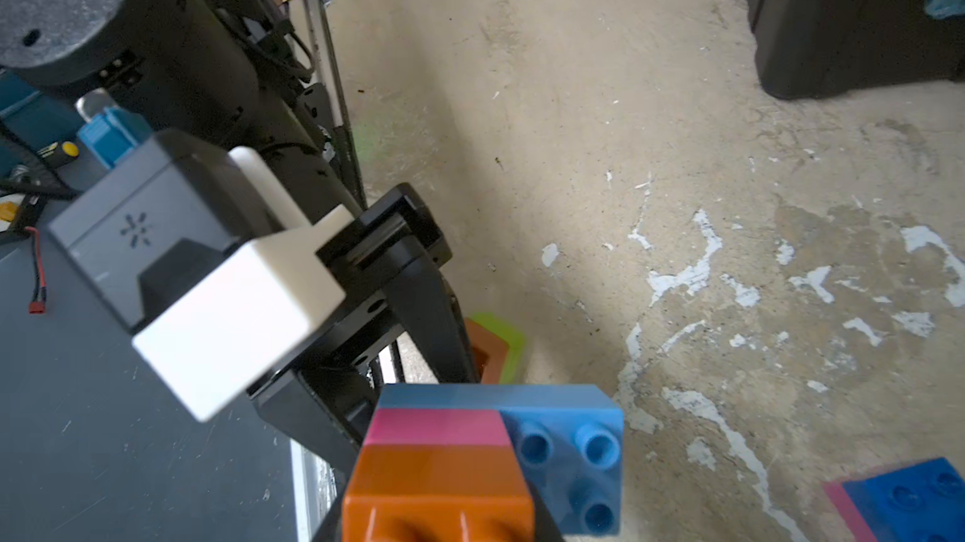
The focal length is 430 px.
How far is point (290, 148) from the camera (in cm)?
19.6
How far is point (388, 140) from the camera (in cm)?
41.4
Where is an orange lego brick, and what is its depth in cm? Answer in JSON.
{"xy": [439, 504], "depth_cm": 6.9}
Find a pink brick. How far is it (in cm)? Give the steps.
Position in the image: (397, 425)
Endpoints: (369, 427), (504, 426)
Apparent size = sqrt((504 - 369)^2 + (427 - 426)^2) = 135 px
Real size: about 3.0 cm
Depth = focal length * real size / apparent size = 430 * 3.0 / 135 = 9.6 cm
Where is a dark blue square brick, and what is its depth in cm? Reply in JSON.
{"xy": [930, 522], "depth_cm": 16.5}
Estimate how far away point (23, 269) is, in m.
0.522
